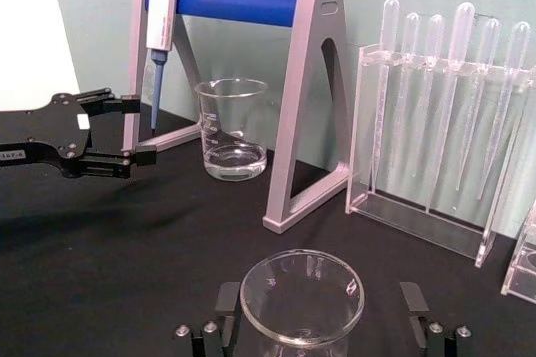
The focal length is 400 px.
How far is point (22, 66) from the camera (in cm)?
90.5
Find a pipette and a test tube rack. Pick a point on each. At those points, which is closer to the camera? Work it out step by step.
Pipette: pixel (520, 32), depth ≈ 30.2 cm
Test tube rack: pixel (429, 109), depth ≈ 42.3 cm
Comparison: 30.2 < 42.3
Answer: pipette
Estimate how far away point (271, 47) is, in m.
0.555
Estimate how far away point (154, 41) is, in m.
0.473
